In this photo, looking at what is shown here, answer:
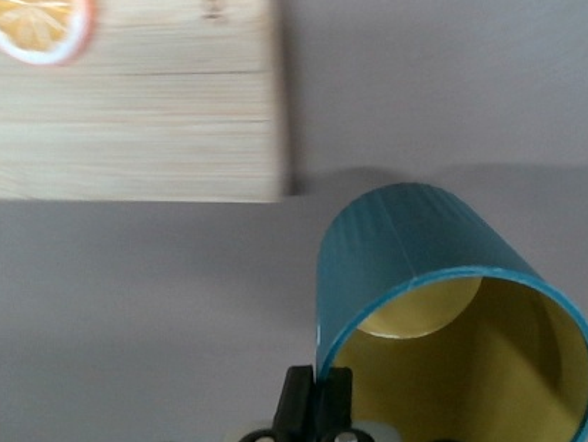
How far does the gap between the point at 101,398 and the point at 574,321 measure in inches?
11.90

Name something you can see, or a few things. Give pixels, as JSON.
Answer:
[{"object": "cup", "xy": [452, 280]}]

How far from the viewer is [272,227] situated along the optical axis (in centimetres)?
29.5

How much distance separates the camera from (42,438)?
1.261ft

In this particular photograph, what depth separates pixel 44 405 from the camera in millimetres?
374

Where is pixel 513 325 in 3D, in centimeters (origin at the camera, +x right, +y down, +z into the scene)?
(8.7, 4.2, 21.2)

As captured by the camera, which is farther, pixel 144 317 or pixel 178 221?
pixel 144 317

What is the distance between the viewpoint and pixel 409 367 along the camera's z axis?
0.787 ft

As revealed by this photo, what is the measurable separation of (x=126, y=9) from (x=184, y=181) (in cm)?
8.3

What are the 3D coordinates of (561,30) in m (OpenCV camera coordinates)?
(0.119, -0.085, 0.231)

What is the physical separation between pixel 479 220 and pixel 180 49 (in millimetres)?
154

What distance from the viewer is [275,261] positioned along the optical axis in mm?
302

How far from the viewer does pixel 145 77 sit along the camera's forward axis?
0.867ft

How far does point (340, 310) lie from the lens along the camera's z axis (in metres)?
0.155

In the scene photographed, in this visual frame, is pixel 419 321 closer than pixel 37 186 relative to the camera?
Yes

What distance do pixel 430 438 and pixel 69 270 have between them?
0.229 metres

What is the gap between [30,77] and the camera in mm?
279

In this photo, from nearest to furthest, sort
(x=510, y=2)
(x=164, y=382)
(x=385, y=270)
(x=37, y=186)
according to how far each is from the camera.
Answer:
1. (x=385, y=270)
2. (x=510, y=2)
3. (x=37, y=186)
4. (x=164, y=382)
